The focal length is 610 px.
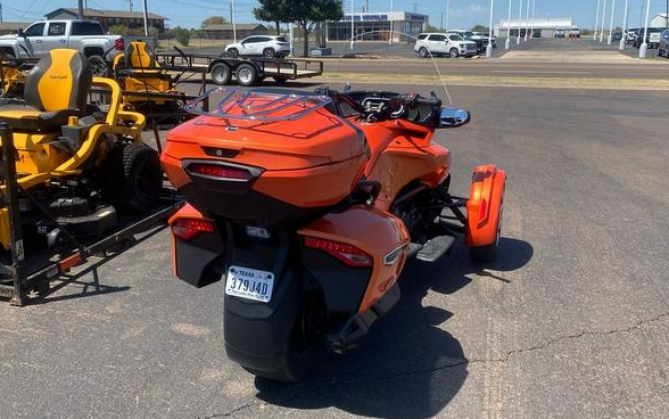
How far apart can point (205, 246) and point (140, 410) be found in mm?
852

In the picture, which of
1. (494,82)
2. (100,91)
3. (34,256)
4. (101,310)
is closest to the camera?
(101,310)

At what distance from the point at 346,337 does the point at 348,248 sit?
45 centimetres

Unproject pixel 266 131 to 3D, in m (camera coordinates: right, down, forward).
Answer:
(-0.29, -0.33, 2.56)

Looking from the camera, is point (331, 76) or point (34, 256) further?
point (331, 76)

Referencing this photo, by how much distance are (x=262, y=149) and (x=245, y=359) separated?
3.32ft

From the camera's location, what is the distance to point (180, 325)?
384cm

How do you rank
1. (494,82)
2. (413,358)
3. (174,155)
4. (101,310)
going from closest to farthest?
(174,155), (413,358), (101,310), (494,82)

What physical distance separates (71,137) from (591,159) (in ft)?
23.5

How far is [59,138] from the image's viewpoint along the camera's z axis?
528 centimetres

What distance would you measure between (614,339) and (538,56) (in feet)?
147

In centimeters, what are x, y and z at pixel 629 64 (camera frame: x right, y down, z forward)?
(1599, -786, 3265)

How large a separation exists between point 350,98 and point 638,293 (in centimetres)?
247

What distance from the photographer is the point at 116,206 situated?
19.4 ft

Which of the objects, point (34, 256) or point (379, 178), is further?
point (34, 256)

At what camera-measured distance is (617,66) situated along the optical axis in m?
30.8

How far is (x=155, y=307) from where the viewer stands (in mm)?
4090

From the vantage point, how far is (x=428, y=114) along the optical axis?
15.0ft

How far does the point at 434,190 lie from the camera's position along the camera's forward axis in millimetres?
5034

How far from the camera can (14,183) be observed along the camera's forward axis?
4077mm

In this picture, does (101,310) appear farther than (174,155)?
Yes

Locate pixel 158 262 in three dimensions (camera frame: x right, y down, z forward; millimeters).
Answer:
(-1430, 430, 4930)

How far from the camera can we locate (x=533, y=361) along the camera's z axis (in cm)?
340
